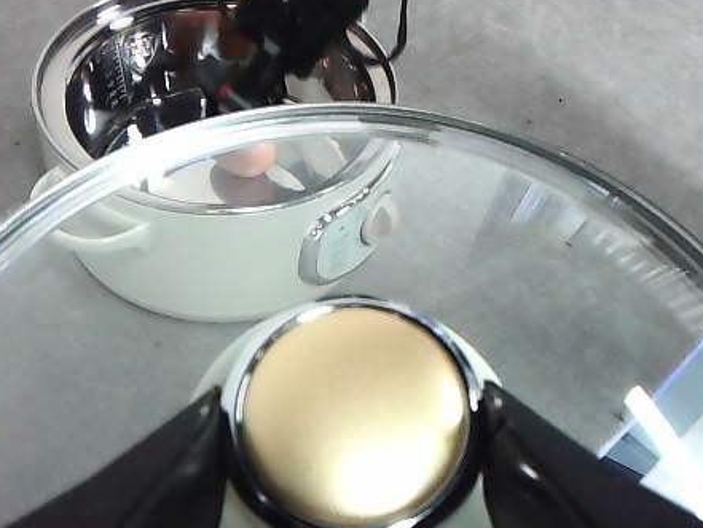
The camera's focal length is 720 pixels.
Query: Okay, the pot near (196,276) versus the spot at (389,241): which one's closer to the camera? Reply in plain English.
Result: Closer: the pot near (196,276)
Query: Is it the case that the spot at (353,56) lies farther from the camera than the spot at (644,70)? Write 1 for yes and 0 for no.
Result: 0
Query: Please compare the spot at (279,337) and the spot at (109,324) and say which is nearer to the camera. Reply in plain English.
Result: The spot at (279,337), I think.
